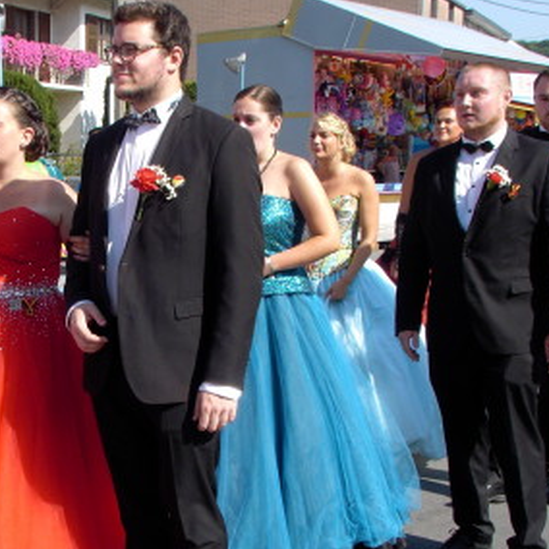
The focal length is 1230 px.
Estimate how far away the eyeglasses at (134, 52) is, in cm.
325.2
